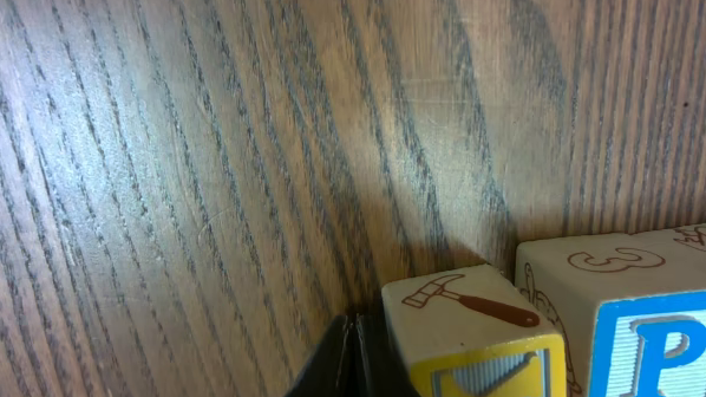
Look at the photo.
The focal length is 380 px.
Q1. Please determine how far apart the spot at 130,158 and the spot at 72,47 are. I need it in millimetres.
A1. ~25 mm

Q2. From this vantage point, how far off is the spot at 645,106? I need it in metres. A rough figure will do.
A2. ~0.09 m

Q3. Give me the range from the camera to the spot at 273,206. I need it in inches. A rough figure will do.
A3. ~4 in

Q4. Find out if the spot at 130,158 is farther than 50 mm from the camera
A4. Yep

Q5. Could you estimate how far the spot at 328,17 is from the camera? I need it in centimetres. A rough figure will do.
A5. ~8 cm

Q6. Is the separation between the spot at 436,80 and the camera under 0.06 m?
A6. Nope

